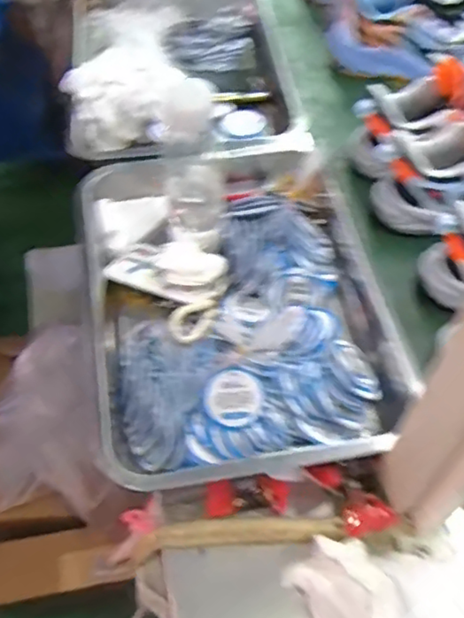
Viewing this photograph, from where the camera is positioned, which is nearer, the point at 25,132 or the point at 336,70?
the point at 336,70

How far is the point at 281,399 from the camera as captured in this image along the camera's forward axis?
1.678 feet

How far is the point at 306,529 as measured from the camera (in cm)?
46.9

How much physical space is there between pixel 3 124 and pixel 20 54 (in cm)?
17.4

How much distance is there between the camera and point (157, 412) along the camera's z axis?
0.49m

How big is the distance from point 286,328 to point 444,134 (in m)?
0.28

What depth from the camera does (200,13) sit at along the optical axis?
86.3 centimetres

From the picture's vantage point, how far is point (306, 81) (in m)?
0.86

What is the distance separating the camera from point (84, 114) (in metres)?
0.71

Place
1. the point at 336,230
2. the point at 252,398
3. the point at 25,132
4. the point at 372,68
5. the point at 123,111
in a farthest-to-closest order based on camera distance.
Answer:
the point at 25,132, the point at 372,68, the point at 123,111, the point at 336,230, the point at 252,398

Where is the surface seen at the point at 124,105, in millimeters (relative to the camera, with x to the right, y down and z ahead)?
(-121, -228, 703)

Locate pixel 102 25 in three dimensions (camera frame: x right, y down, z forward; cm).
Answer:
(-17.0, -37.2, 82.0)

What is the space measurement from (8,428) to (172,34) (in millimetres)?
625

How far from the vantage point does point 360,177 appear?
2.514ft

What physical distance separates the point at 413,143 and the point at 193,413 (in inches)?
14.11

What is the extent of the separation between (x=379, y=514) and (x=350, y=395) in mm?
98

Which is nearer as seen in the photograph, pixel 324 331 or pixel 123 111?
pixel 324 331

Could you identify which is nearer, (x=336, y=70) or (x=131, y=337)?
(x=131, y=337)

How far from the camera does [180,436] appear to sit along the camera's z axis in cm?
48.7

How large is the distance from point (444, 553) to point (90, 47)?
0.70 metres

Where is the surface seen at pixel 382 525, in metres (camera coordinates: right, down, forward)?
(0.112, 0.161, 0.463)

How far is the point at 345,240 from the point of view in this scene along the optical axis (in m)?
0.64

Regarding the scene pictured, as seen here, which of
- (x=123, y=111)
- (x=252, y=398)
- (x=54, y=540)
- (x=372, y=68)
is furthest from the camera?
(x=54, y=540)
